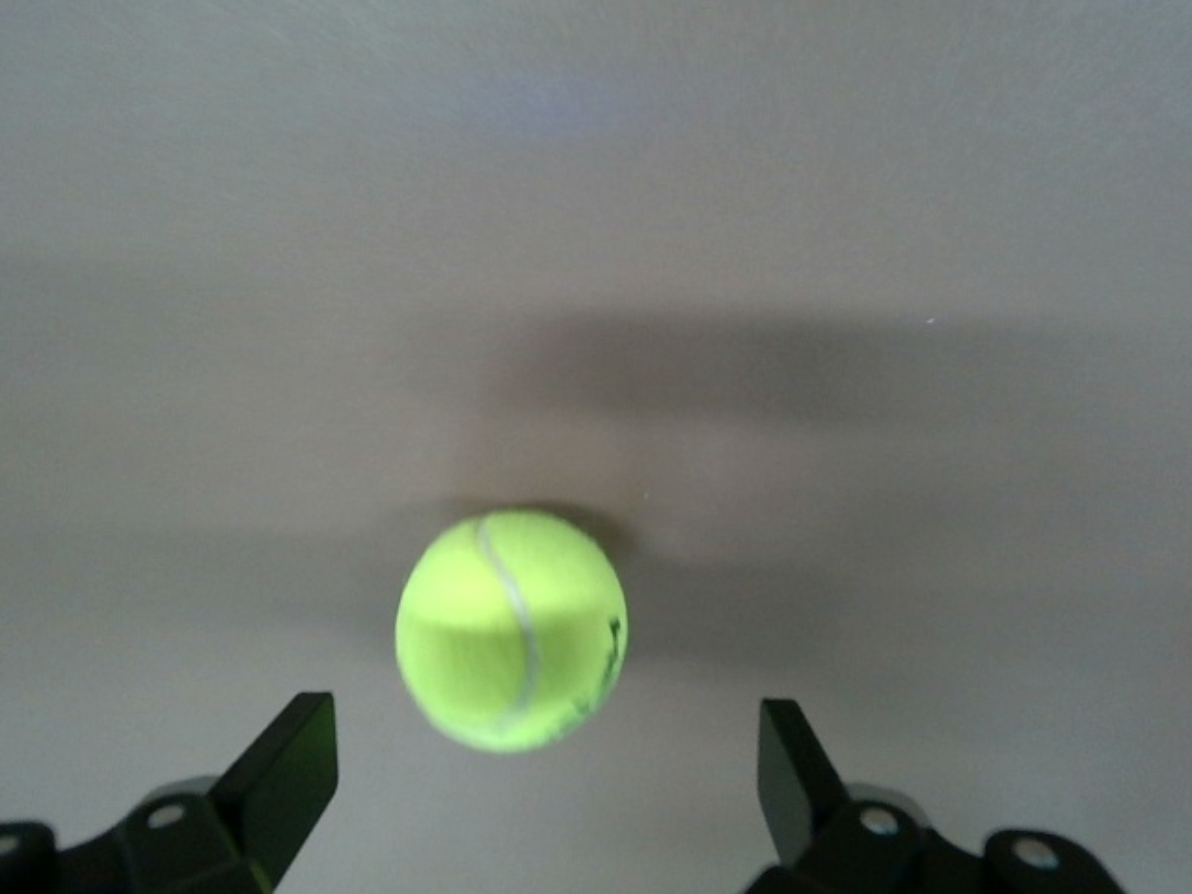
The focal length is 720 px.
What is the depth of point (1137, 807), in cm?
25.1
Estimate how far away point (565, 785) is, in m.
0.241
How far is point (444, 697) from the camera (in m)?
0.172
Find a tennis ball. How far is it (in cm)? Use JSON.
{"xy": [511, 632], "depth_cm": 16.8}
